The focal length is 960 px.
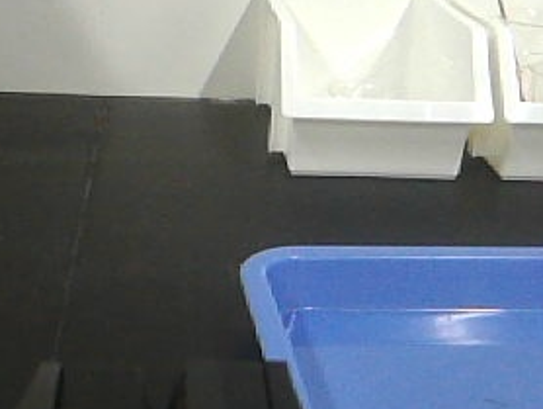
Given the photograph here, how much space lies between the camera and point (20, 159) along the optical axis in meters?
0.743

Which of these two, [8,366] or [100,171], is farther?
[100,171]

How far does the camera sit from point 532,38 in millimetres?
924

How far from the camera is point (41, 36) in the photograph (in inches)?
35.46

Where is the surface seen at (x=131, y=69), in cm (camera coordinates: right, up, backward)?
(-13.5, 13.0, -92.3)

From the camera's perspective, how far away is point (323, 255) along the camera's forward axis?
1.797ft

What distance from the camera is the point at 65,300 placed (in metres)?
0.538

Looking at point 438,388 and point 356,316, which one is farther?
point 356,316

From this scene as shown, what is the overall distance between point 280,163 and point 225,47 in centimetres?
19.6

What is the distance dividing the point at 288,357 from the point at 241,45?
538 millimetres

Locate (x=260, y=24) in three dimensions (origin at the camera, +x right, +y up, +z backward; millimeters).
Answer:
(-11, 171, -920)

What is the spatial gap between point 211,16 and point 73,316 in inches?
18.05

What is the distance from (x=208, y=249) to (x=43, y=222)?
115mm

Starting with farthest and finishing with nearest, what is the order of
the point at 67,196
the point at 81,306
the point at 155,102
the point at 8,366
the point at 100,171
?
the point at 155,102 > the point at 100,171 > the point at 67,196 > the point at 81,306 > the point at 8,366

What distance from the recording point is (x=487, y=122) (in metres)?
0.731

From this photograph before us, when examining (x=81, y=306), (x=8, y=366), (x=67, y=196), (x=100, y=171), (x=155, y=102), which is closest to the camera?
(x=8, y=366)

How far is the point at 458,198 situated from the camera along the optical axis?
2.402 ft

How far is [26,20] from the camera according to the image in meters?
0.894

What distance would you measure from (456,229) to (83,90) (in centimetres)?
41.5

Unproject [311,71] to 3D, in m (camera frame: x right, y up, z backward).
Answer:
(0.037, 0.124, -0.913)

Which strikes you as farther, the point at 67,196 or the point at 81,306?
the point at 67,196

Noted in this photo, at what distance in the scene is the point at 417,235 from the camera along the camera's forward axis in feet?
2.180

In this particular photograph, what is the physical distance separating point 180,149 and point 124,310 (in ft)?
0.906
